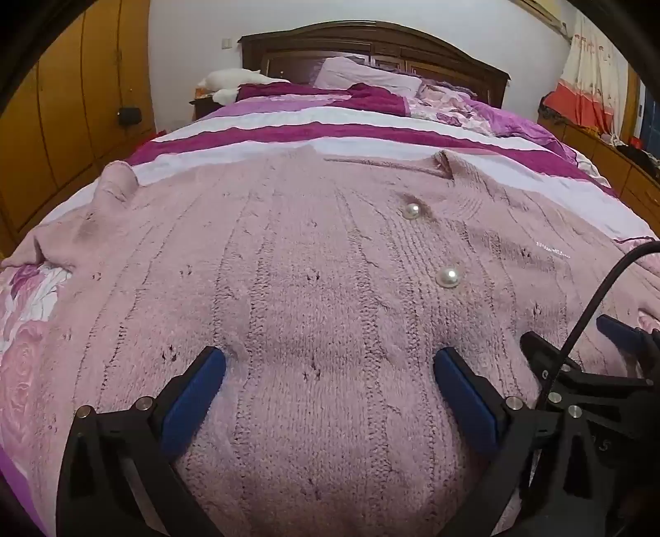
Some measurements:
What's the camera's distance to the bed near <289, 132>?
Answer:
About 388 mm
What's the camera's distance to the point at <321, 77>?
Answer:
About 1277 mm
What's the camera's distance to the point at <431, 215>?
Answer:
About 165 mm
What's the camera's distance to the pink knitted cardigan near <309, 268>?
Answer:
About 130 mm
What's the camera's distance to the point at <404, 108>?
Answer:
About 617 mm
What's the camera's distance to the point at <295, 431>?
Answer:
About 77 mm
